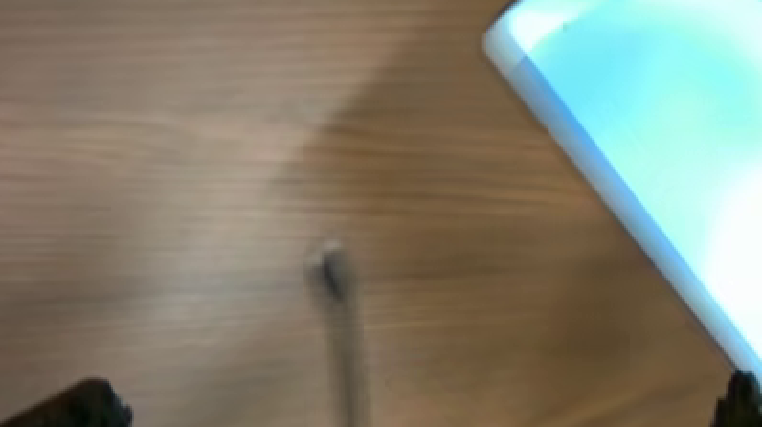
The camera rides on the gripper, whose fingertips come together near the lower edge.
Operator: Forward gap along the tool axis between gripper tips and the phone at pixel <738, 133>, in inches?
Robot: Looking down the gripper's axis, the fingertips are behind the phone at pixel <738, 133> by 3.8 in.
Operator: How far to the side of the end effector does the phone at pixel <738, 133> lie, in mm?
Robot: Seen from the wrist camera, the phone at pixel <738, 133> is offset from the fingertips by 90 mm right.
